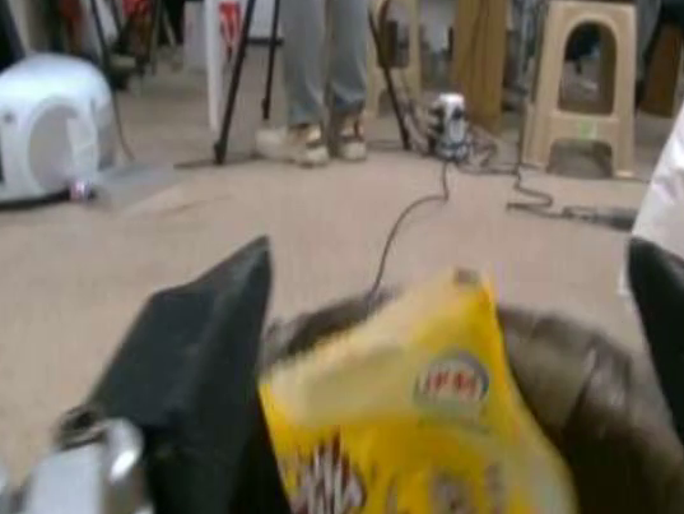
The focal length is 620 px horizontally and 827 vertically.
- Tell me the distance from the camera to pixel (x=110, y=7).
- About 2.92 metres.
- Who is nearer to the camera, pixel (x=83, y=163) or pixel (x=403, y=171)?
- Pixel (x=83, y=163).
- camera to pixel (x=195, y=103) distance pls
- About 2.66 metres.
- Of pixel (x=642, y=154) and pixel (x=394, y=260), which lies nearer to the camera?
- Pixel (x=394, y=260).
- How far away from the viewer does pixel (x=464, y=4) sit?
- About 2.51 metres.
- Pixel (x=83, y=163) from pixel (x=464, y=4), distance?
- About 1.54 metres.
